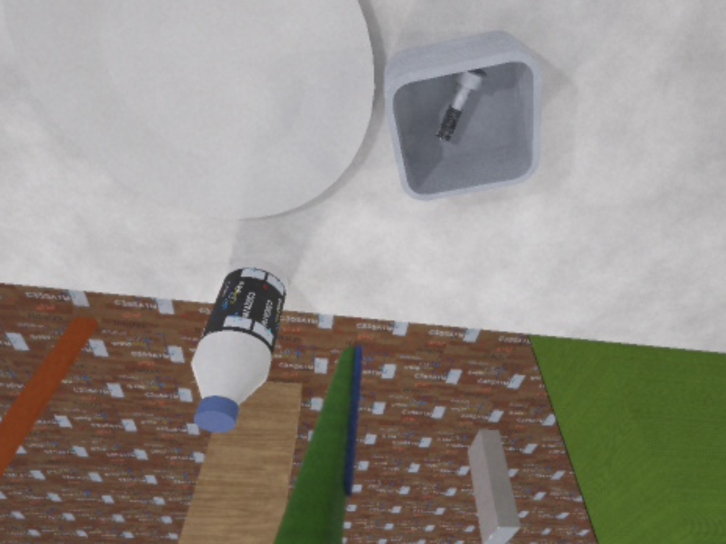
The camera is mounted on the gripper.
1. Please estimate how far the bin at pixel (481, 130) lies from point (61, 141).
about 335 mm
2. Distance of the bolt at pixel (460, 99) from the lens?
about 316 mm
3. How far does the bin at pixel (481, 130) lie from the point of view of this shot?
about 348 mm
4. distance from the bolt at pixel (460, 99) to the plate at pixel (191, 42)?
about 192 mm
5. Can you tell if point (567, 410) is more than 3000 mm away from the camera? Reply YES or NO.
NO
6. camera distance: the plate at pixel (191, 42) less than the bottle at pixel (238, 341)? Reply YES or NO.
YES
